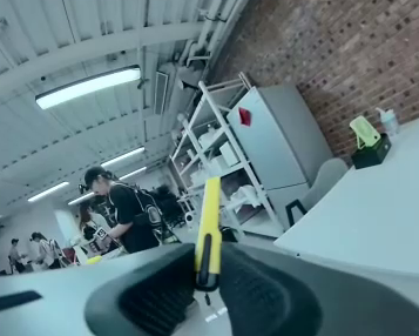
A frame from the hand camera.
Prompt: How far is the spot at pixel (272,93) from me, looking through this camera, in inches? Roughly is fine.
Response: About 53 in

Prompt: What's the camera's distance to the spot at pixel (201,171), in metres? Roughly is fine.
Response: About 2.97 m

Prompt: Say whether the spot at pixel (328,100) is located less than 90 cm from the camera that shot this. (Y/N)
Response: N

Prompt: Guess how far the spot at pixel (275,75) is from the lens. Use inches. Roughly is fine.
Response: About 68 in

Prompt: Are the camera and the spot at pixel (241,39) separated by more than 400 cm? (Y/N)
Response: N

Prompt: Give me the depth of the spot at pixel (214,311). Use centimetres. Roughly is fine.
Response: About 133 cm

